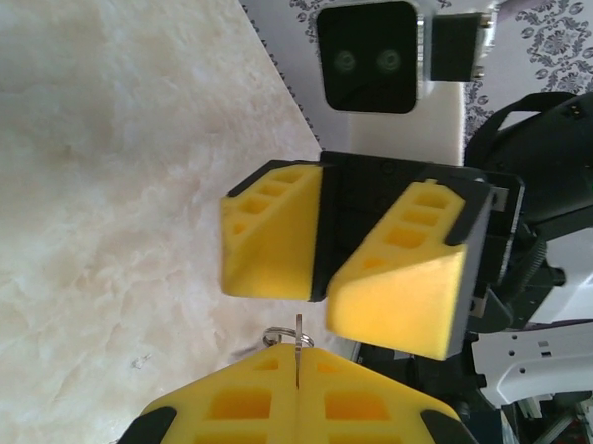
### Depth reading at point [428, 112] (mm)?
Roughly 158mm.

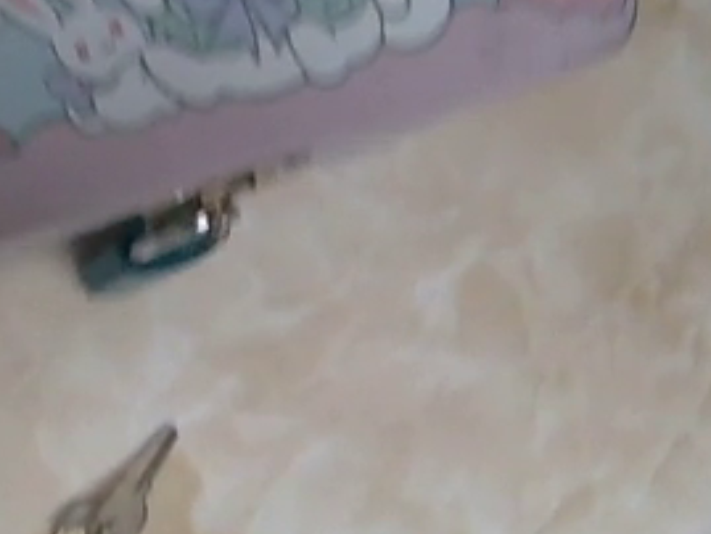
### Depth reading at point [286, 530] (mm)?
Roughly 232mm.

